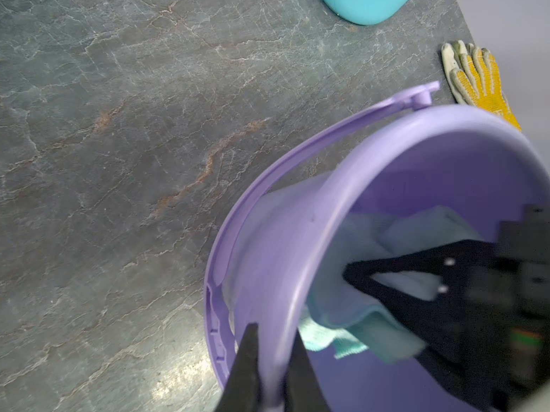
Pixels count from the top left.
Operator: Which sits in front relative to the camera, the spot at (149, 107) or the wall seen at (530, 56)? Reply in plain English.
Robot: The spot at (149, 107) is closer to the camera.
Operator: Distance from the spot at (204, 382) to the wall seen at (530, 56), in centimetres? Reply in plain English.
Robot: Somewhere around 73.5 centimeters.
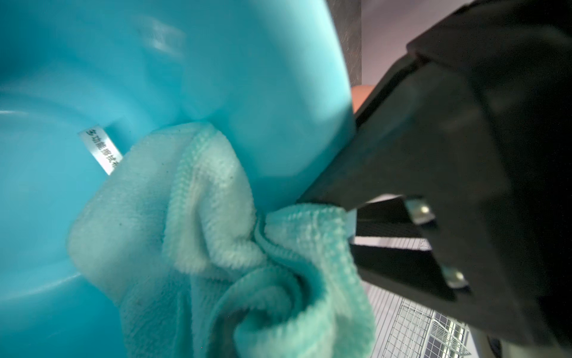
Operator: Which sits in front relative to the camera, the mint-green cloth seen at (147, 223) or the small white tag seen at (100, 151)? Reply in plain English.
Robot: The mint-green cloth is closer to the camera.
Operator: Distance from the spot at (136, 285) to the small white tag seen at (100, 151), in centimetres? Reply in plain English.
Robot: Somewhere around 8.9 centimeters.
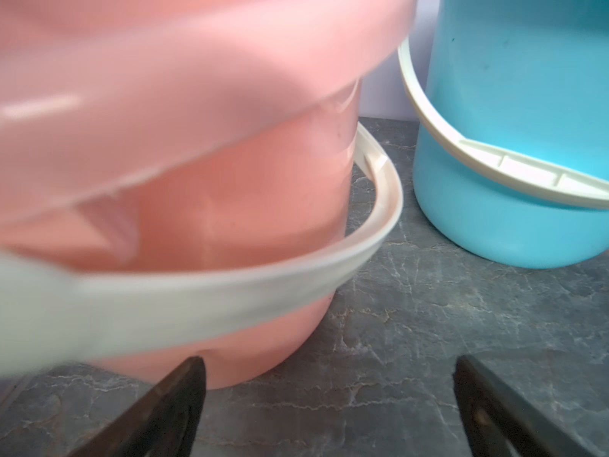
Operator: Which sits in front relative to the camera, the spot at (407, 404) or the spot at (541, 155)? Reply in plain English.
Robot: The spot at (541, 155) is closer to the camera.
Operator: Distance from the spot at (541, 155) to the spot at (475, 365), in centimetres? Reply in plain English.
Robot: Somewhere around 11.6 centimeters.
